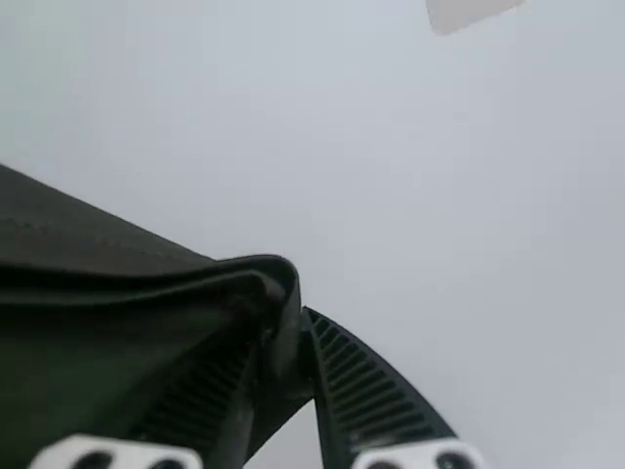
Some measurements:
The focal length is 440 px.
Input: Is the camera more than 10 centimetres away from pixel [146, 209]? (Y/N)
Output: Y
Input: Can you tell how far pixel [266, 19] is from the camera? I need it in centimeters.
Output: roughly 25.1 centimetres
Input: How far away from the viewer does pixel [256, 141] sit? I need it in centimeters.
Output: roughly 25.7 centimetres
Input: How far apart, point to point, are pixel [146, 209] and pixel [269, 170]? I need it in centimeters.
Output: roughly 7.8 centimetres
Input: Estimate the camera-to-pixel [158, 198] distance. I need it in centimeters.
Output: roughly 26.5 centimetres
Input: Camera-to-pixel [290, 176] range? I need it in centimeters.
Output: roughly 25.4 centimetres
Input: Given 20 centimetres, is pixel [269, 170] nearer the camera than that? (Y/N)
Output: N
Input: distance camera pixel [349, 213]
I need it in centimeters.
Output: roughly 24.9 centimetres
